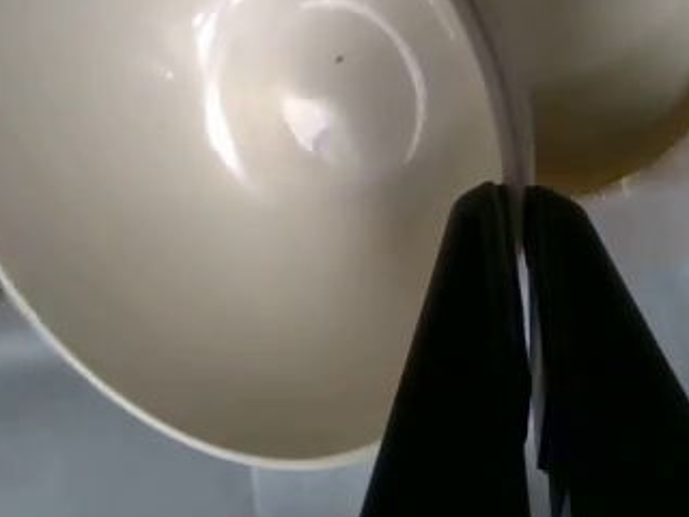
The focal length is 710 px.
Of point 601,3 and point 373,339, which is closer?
point 373,339

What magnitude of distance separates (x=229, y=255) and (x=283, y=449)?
2.63 inches

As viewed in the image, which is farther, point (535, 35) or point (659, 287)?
point (659, 287)

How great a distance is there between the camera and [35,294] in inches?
8.17

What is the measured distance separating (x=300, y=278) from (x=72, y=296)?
6.3cm

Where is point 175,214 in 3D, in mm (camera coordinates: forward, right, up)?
(227, -50, 14)

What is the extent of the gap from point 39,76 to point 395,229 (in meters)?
0.104

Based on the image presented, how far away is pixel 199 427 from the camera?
20.3cm

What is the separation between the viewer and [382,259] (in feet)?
0.693

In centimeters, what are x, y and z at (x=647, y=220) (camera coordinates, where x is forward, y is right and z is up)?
(52.6, 23.8, 2.9)

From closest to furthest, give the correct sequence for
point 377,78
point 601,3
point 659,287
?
point 377,78 < point 601,3 < point 659,287

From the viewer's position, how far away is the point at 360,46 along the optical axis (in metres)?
0.200

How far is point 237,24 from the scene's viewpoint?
0.694 ft

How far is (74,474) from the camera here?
78.3 cm

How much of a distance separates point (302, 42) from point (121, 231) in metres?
0.077

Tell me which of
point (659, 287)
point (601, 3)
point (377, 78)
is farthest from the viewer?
point (659, 287)

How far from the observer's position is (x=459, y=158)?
7.41 inches

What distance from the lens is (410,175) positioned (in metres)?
0.204

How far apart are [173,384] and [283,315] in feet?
0.117

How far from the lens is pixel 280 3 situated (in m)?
0.204

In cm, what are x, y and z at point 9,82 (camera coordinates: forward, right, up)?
(19.9, -8.6, 4.6)

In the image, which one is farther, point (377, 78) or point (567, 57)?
point (567, 57)

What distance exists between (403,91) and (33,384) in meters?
0.670
